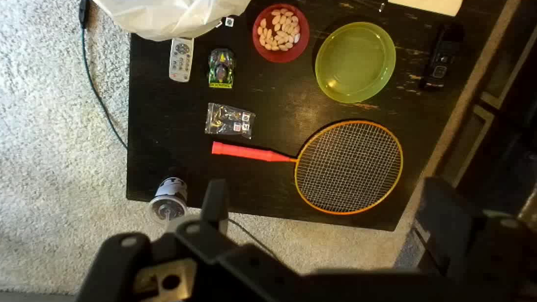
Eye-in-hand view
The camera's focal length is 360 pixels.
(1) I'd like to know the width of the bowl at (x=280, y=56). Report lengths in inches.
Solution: Looks like 5.0 inches.
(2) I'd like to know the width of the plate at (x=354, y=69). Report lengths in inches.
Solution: Looks like 7.3 inches.
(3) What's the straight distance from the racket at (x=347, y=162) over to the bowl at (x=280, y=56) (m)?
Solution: About 0.347 meters, straight-line.
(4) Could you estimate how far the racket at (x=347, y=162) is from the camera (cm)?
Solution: The racket at (x=347, y=162) sits about 97.2 centimeters away.
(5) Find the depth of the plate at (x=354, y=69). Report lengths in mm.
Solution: 846 millimeters from the camera.
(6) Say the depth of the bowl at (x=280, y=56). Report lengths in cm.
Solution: Approximately 82.0 centimeters.
